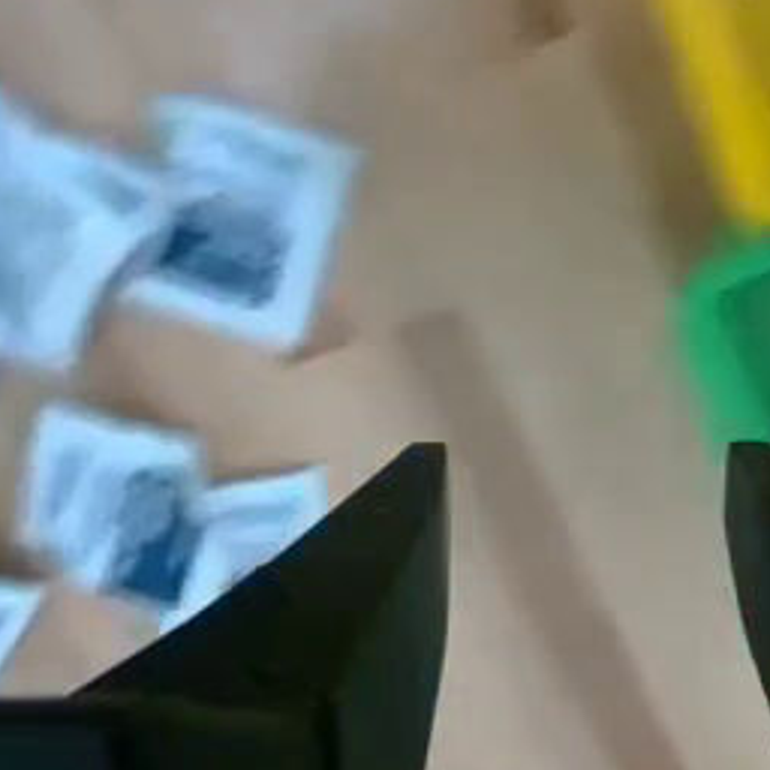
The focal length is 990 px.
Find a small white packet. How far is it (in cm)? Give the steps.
Pixel: (263, 178)
Opposite edges: (202, 322), (264, 117)
Size in pixels = √((264 - 202)² + (322 - 117)²) = 214 px
Physical size ≈ 4.8 cm
Depth = focal length × physical size / size in pixels = 990 × 4.8 / 214 = 22.2 cm
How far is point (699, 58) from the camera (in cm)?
16.1
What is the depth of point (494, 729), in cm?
27.0
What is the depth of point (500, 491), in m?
0.25
